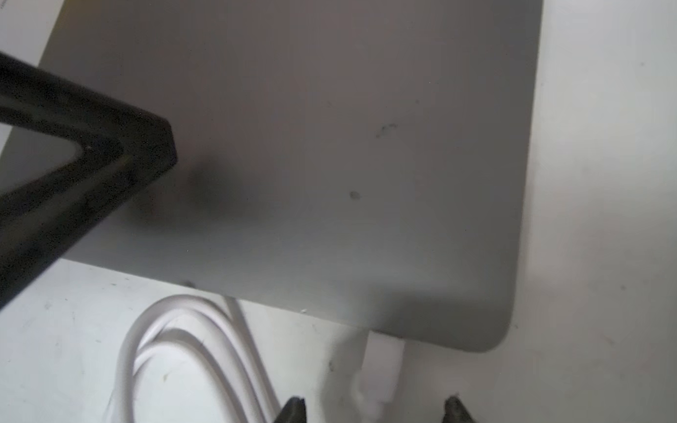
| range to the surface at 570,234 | 97 mm |
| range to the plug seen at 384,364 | 102 mm |
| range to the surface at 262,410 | 109 mm |
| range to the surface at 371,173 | 108 mm |
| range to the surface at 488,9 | 110 mm |
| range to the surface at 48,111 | 86 mm |
